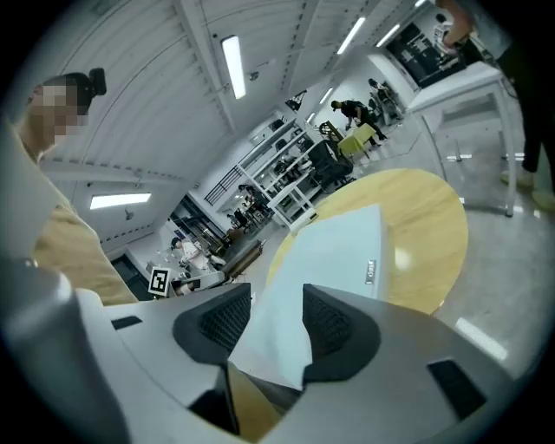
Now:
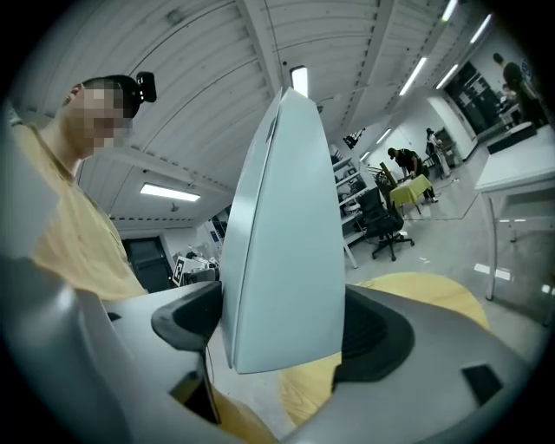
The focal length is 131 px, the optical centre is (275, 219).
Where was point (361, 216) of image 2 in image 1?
[314, 171]
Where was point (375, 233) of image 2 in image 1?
[329, 181]
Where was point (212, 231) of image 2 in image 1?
[176, 229]
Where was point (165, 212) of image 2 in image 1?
[121, 223]
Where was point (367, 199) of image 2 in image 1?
[317, 156]
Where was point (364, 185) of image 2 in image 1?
[312, 142]
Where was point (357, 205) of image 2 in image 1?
[309, 162]
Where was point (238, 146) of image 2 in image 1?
[178, 130]
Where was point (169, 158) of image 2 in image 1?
[109, 161]
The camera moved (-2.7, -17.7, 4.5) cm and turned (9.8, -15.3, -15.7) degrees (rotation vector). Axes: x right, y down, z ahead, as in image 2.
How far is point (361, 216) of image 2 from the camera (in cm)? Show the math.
Match in image 1: (314, 171)
Lens distortion: too large to triangulate
Estimated depth ≈ 248.7 cm
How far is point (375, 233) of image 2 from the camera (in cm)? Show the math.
Match in image 1: (329, 181)
Lens distortion: too large to triangulate
Estimated depth ≈ 164.8 cm
